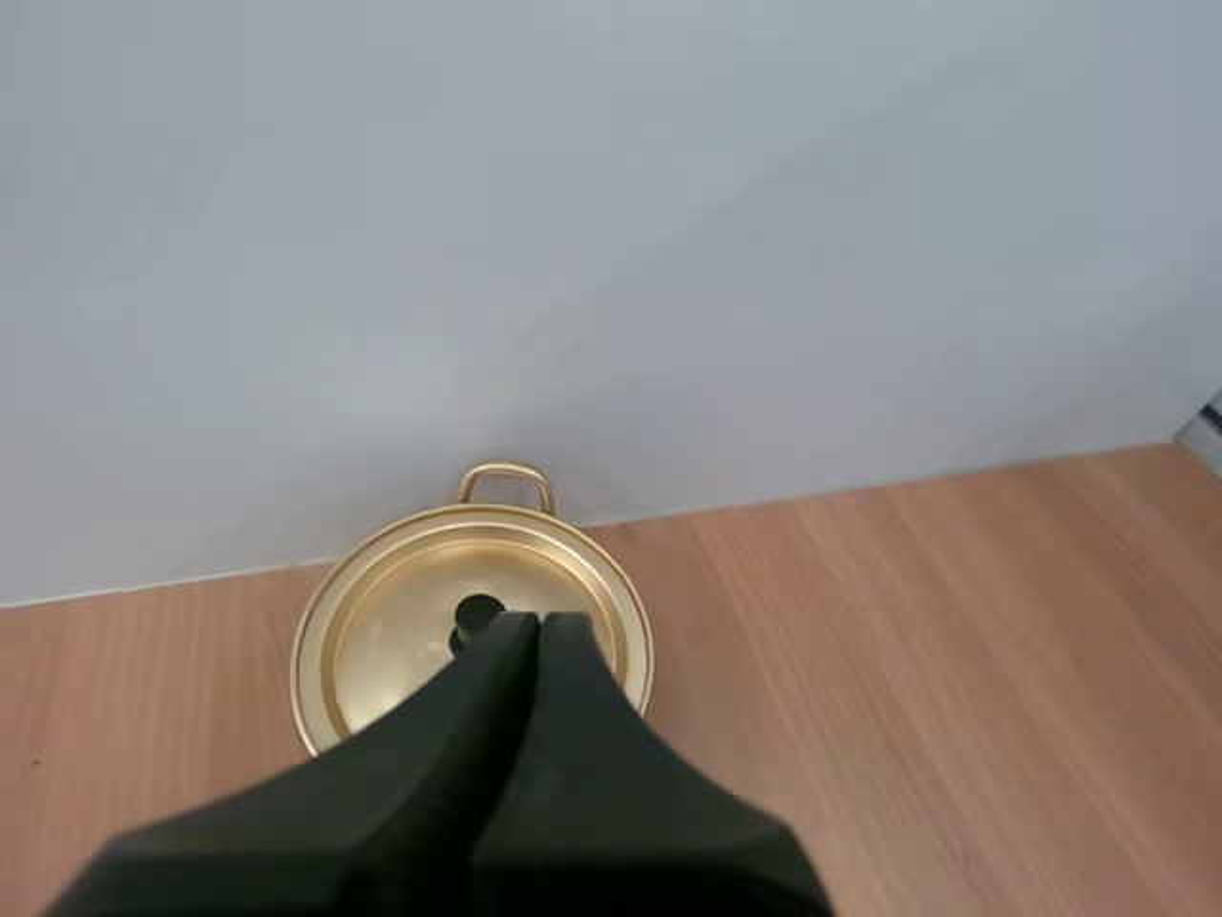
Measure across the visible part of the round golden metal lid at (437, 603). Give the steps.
Actual span ≈ 16.4 cm
Opposite edges: (301, 621), (629, 579)
Span in the image = sqrt((629 - 301)^2 + (621 - 579)^2) = 331 px
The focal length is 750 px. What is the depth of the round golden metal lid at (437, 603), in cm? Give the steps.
Depth = focal length * actual span / span in the image = 750 * 16.4 / 331 = 37.2 cm
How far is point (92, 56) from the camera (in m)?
0.235
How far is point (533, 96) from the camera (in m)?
0.284
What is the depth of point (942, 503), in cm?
57.9
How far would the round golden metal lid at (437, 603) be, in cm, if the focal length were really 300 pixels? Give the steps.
Depth = focal length * actual span / span in the image = 300 * 16.4 / 331 = 14.9 cm
